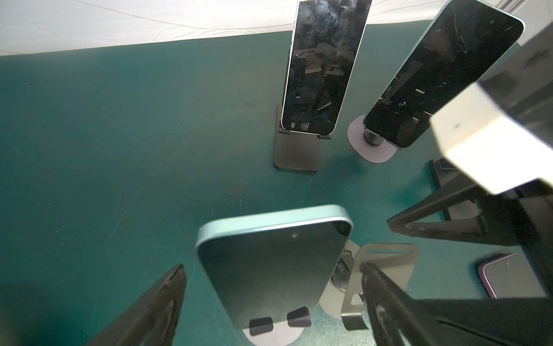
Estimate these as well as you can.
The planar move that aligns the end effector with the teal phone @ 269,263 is 0.1 centimeters to the left and 0.3 centimeters up.
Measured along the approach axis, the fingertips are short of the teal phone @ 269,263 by 0.5 centimeters.
